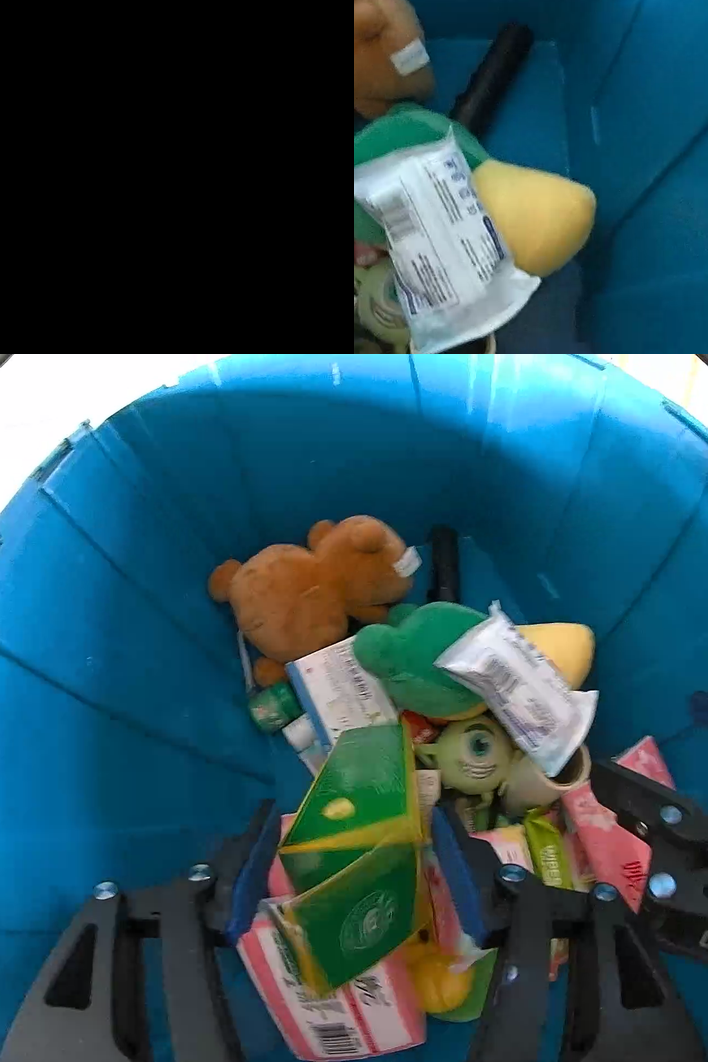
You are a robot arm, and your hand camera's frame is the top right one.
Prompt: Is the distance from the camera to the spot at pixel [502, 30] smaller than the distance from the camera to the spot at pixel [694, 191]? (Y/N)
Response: N

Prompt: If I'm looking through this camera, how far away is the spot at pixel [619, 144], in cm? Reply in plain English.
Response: Roughly 24.4 centimeters.

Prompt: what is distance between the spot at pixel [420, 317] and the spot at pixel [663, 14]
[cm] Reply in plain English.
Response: About 19.7 centimeters apart.

